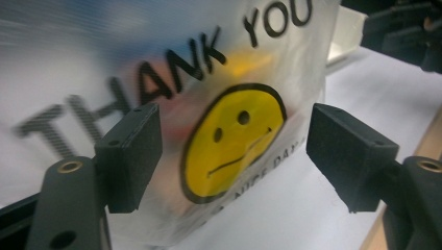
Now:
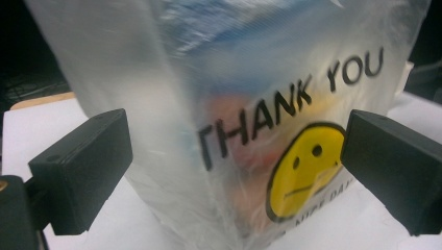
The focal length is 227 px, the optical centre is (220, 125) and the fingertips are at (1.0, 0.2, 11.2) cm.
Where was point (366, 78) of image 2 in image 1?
[294, 27]
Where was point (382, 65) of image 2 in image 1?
[311, 10]
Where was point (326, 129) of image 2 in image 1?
[252, 92]
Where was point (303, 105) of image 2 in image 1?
[215, 65]
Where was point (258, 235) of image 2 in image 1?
[178, 222]
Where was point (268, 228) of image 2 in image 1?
[192, 211]
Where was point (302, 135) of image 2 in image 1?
[221, 102]
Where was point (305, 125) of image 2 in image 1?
[223, 89]
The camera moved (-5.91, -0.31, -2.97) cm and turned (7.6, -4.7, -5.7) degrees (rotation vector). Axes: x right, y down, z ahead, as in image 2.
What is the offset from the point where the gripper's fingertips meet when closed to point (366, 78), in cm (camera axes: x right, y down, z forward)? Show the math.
In image 1: (294, 27)
Lens distortion: small
Without the rotation = (294, 27) rotated by (-7.6, 4.7, 5.7) degrees = (319, 67)
Parallax in x = 319 - 366 = -47 px
Pixels from centre = 319 - 220 = 99 px
Depth = (focal length * move right - pixels from centre * move ahead) / parallax = (227 * (-5.91) - 99 * (-2.97)) / (-47) = (-1341.57 - (-294.03)) / (-47) = -1047.54 / (-47) = 22.3 cm
Right of the camera = (x - centre x) * depth / focal length = (366 - 220) * 22.3 / 227 = 14.3 cm
Down from the camera = (y - centre y) * depth / focal length = (78 - 125) * 22.3 / 227 = -4.6 cm
From the fingertips = (right, down, depth) - fingertips = (14.3, -4.6, 22.3) - (1.0, 0.2, 11.2) = (13.3, -4.8, 11.1) cm
Between the fingers? no
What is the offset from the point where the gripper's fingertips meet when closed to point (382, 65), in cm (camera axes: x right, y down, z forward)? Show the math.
In image 1: (311, 10)
Lens distortion: small
Without the rotation = (311, 10) rotated by (-7.6, 4.7, 5.7) degrees = (337, 52)
Parallax in x = 337 - 382 = -45 px
Pixels from centre = 337 - 220 = 117 px
Depth = (focal length * move right - pixels from centre * move ahead) / parallax = (227 * (-5.91) - 117 * (-2.97)) / (-45) = (-1341.57 - (-347.49)) / (-45) = -994.08 / (-45) = 22.1 cm
Right of the camera = (x - centre x) * depth / focal length = (382 - 220) * 22.1 / 227 = 15.8 cm
Down from the camera = (y - centre y) * depth / focal length = (65 - 125) * 22.1 / 227 = -5.8 cm
From the fingertips = (right, down, depth) - fingertips = (15.8, -5.8, 22.1) - (1.0, 0.2, 11.2) = (14.8, -6.0, 10.9) cm
Between the fingers? no
